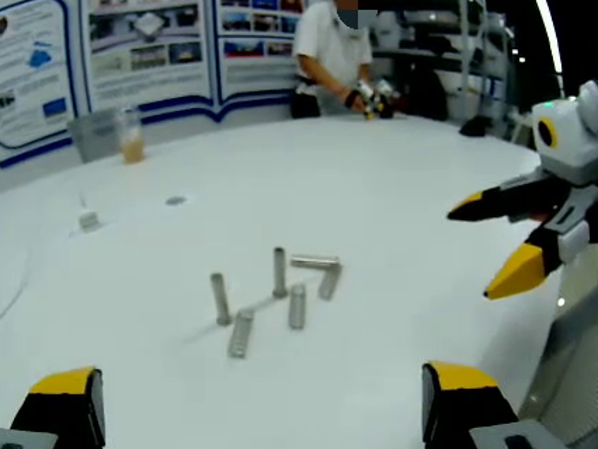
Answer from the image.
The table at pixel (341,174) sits 66.6 cm from the camera.
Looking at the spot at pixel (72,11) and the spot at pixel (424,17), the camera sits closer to the spot at pixel (72,11).
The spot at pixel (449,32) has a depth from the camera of 274.9 cm.
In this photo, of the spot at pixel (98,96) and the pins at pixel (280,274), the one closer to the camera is the pins at pixel (280,274).
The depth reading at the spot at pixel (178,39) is 177.1 cm.
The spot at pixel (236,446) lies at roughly 16.7 cm from the camera.
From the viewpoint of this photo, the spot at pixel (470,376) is 8.3 cm away.
